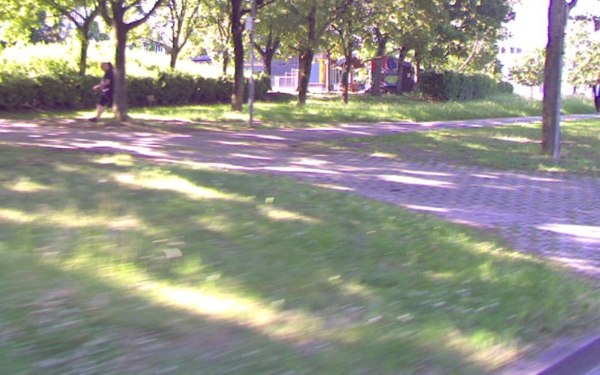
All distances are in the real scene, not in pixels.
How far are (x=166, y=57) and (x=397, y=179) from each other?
26.6m

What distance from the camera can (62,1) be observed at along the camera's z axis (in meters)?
28.5

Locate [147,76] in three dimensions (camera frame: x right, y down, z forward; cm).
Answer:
(-654, -455, 2990)

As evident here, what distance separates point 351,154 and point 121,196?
6911 millimetres

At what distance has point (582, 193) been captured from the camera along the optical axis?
10676 millimetres

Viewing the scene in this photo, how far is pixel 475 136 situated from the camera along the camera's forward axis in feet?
58.9

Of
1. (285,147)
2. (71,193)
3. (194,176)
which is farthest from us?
(285,147)

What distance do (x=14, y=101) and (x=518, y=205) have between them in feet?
58.2

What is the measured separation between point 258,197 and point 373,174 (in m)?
3.69

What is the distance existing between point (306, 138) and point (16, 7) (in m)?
15.6

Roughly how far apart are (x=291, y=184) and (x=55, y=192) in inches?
114

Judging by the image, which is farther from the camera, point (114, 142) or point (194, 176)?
point (114, 142)

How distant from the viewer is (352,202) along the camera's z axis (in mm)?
8059

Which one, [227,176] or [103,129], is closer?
[227,176]

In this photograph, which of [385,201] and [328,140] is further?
[328,140]

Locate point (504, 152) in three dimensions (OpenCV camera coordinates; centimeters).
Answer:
(378, -68, 1439)

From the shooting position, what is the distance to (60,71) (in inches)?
991

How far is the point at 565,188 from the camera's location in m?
11.4

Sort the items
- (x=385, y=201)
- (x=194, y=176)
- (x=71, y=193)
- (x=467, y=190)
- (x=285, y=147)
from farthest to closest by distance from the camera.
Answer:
(x=285, y=147) → (x=467, y=190) → (x=194, y=176) → (x=385, y=201) → (x=71, y=193)

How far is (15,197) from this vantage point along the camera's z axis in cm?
690

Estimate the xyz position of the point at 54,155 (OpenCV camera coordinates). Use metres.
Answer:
(-3.67, -0.42, 10.28)

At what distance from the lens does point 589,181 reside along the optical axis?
1174 centimetres

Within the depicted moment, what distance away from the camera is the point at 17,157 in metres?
9.80
